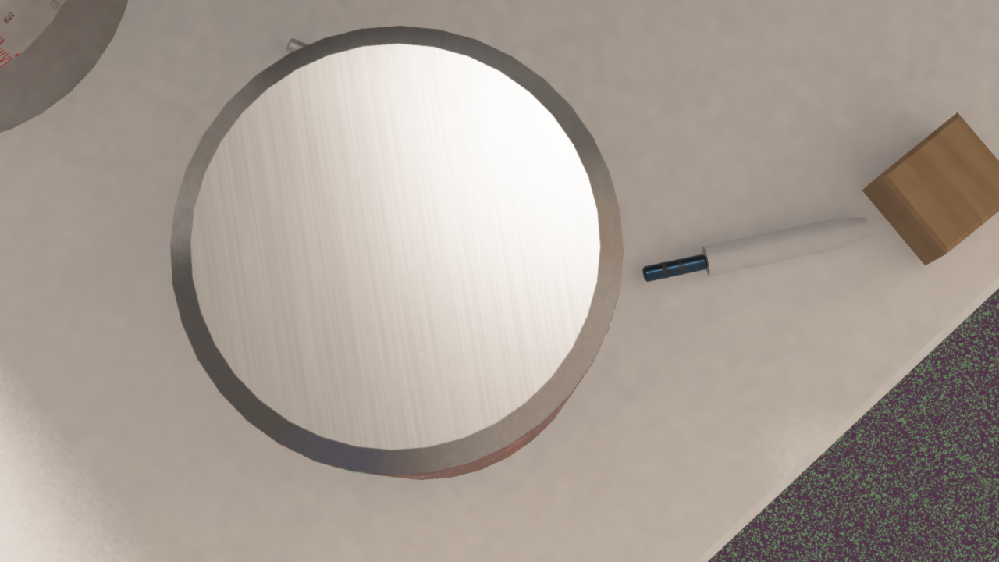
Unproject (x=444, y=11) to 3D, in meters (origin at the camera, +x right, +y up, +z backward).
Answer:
(-0.012, 0.060, -0.419)

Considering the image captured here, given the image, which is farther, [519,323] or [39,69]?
[39,69]

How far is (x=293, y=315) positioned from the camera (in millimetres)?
301

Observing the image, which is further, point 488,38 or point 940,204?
point 488,38

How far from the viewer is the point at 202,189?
0.303 m

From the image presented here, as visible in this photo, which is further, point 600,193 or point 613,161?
point 613,161

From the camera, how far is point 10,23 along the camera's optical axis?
0.361 metres

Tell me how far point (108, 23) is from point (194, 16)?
20mm

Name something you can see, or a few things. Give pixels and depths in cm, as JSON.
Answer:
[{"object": "can", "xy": [397, 252], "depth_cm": 30.2}]

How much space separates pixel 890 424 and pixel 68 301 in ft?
3.079

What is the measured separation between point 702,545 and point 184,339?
121 millimetres

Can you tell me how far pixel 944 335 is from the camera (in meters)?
0.412

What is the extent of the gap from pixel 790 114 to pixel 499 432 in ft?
0.479

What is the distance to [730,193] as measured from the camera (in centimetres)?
41.4

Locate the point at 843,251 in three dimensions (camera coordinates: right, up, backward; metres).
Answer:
(0.076, 0.006, -0.413)

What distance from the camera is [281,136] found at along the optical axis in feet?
0.998

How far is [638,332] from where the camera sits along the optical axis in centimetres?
41.1

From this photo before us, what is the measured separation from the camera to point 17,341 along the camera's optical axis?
411mm
